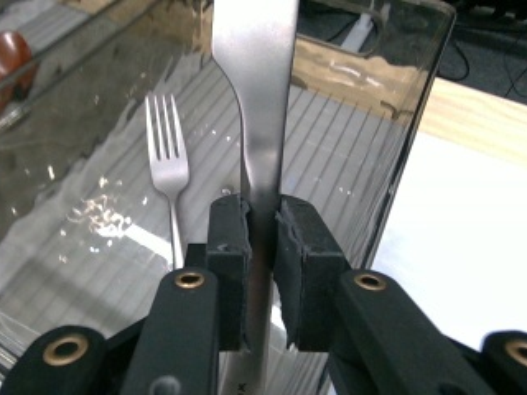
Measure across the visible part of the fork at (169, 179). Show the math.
Physical size ≈ 2.1 cm
Endpoints: (153, 182), (187, 176)
Apparent size = √((187 - 153)² + (182 - 176)²) = 35 px
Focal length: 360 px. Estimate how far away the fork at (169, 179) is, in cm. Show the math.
Depth = focal length × physical size / apparent size = 360 × 2.1 / 35 = 21.6 cm
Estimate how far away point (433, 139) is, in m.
0.24
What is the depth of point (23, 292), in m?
0.18
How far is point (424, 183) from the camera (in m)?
0.22
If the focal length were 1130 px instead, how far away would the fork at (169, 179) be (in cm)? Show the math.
Depth = focal length × physical size / apparent size = 1130 × 2.1 / 35 = 67.8 cm
